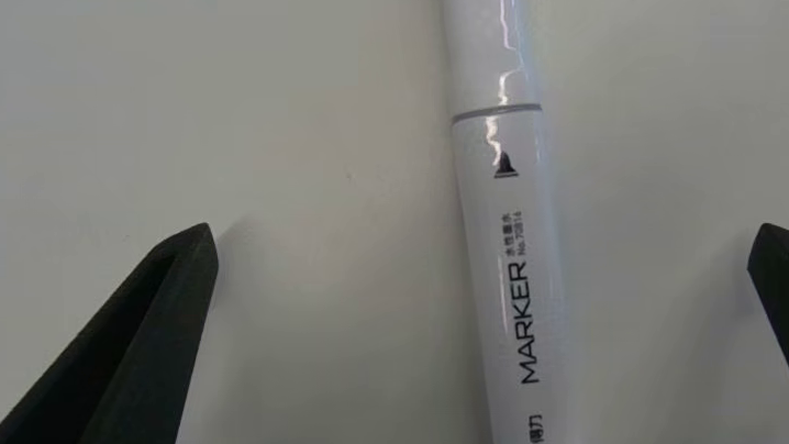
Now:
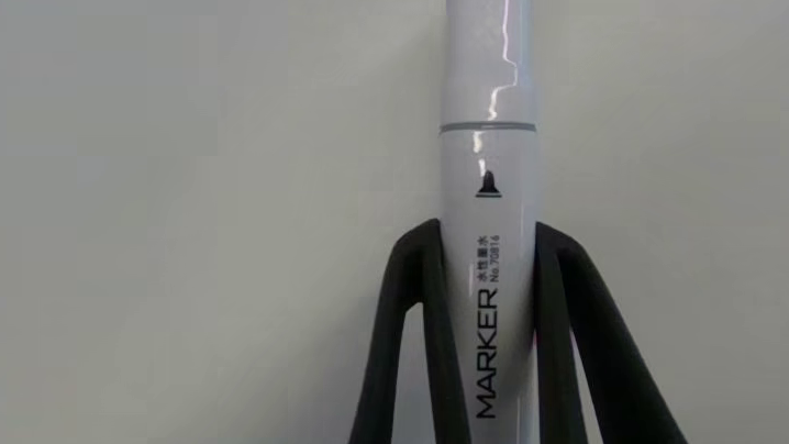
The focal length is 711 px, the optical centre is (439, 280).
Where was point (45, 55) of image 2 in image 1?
out of view
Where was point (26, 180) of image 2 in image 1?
out of view
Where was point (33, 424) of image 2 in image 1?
out of view
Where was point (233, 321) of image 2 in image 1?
hidden
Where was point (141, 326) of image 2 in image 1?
out of view
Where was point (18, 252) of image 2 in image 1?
out of view
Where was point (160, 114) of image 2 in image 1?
out of view
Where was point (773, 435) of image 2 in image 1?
out of view
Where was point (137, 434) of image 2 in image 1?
out of view
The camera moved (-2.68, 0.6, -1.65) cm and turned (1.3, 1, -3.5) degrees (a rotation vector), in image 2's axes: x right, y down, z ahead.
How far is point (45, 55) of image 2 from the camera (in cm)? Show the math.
Match in image 1: out of view, so can't triangulate
Depth ≈ 15.1 cm
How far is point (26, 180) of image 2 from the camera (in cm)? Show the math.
Match in image 1: out of view, so can't triangulate
Depth ≈ 15.1 cm
